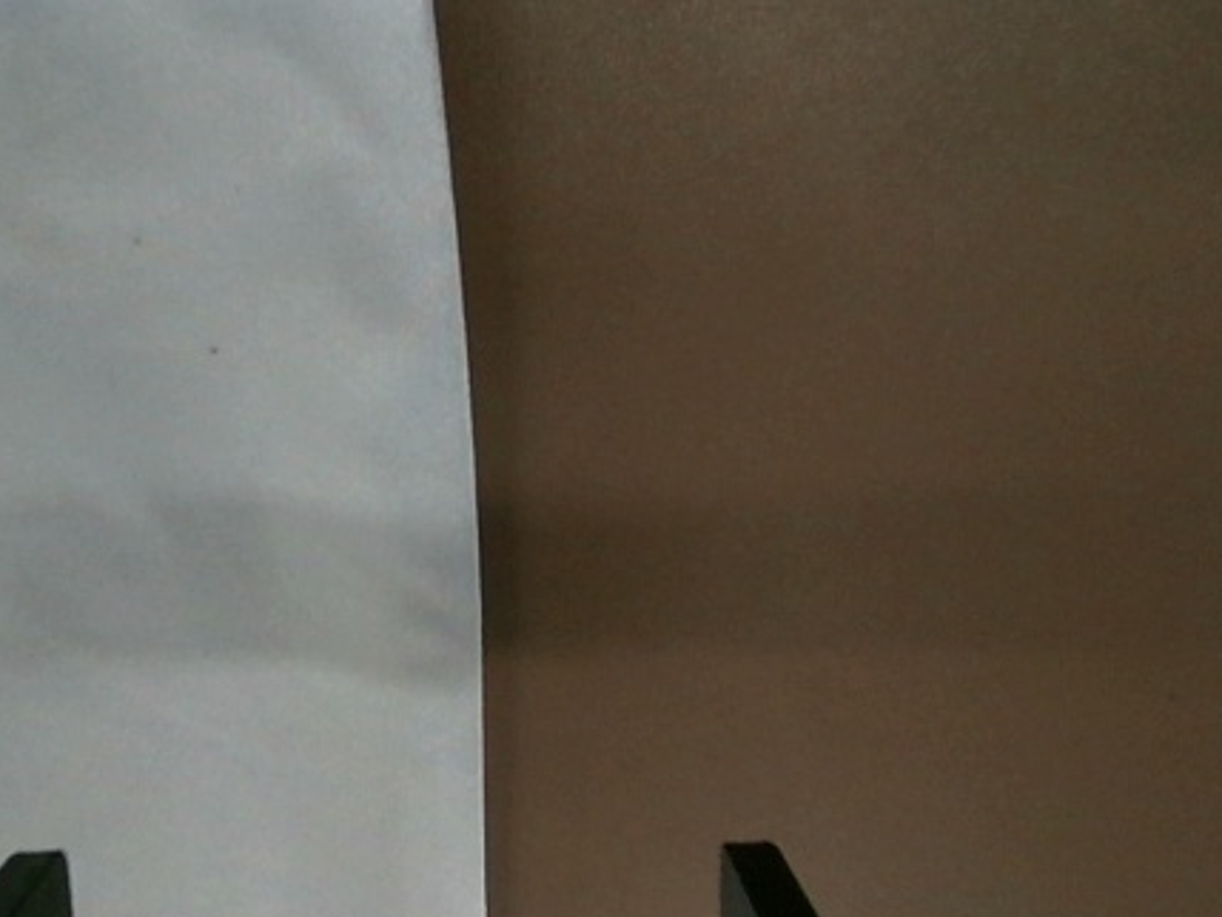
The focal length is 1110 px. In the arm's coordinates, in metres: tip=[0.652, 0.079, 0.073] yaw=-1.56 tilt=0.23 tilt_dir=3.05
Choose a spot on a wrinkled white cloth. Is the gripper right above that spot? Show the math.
Wrinkled white cloth: pixel (15, 491)
Spot straight below the gripper: (426, 622)
Offset right in the picture ~ -0.083 m
Offset up in the picture ~ 0.031 m
Picture right, in the arm's axes = (cos(yaw), sin(yaw)) = (cos(-1.56), sin(-1.56)) = (0.011, -1.000)
Picture up, in the arm's axes = (-sin(yaw), cos(yaw)) = (1.000, 0.011)
Move = offset right * picture right + offset up * picture up = -0.083 * (0.011, -1.000) + 0.031 * (1.000, 0.011) = (0.030, 0.083) m
Goal = tip + move = (0.652, 0.079) + (0.030, 0.083) = (0.682, 0.162) m
Length of the move = sqrt(0.030**2 + 0.083**2) = 0.088 m
Lined up (within 0.02 m)? 0.088 >= 0.02, so no
